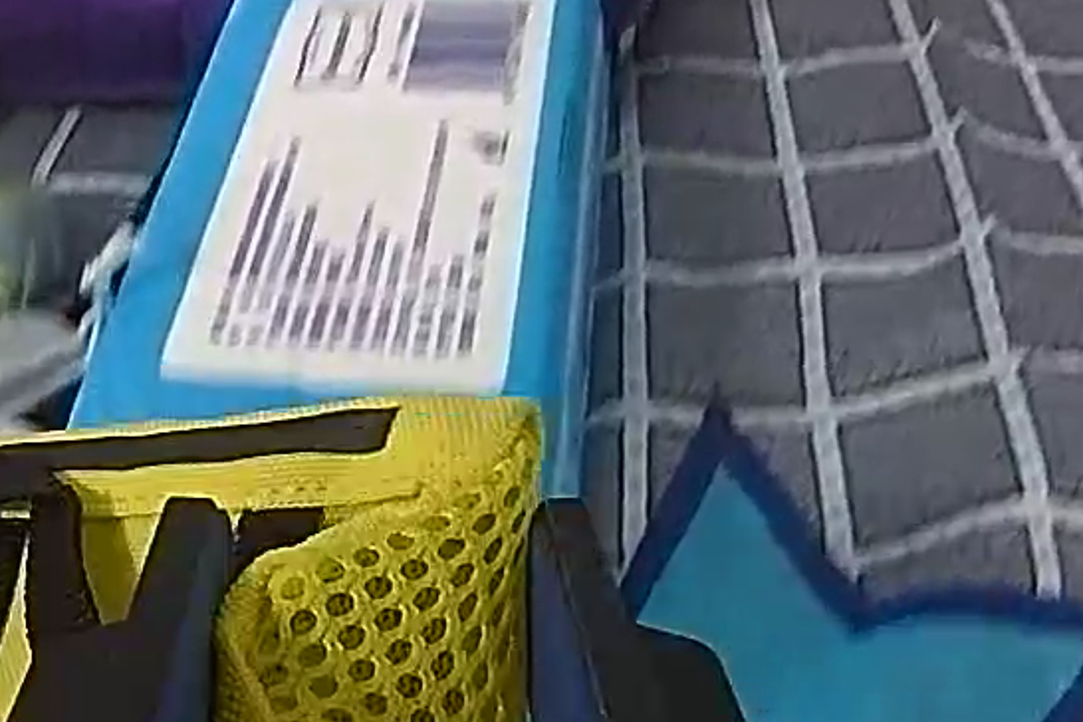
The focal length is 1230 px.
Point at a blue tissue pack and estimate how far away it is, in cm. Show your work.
Location: (389, 149)
Edges: (172, 156), (594, 218)
Apparent size = sqrt((594 - 172)**2 + (218 - 156)**2) = 427 px
Actual size ~ 9.0 cm
Depth = focal length * actual size / apparent size = 1230 * 9.0 / 427 = 25.9 cm
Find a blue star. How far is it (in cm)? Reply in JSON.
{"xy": [951, 705], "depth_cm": 19.5}
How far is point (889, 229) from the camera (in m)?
0.281
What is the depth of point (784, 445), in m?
0.252
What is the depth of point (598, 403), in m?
0.266
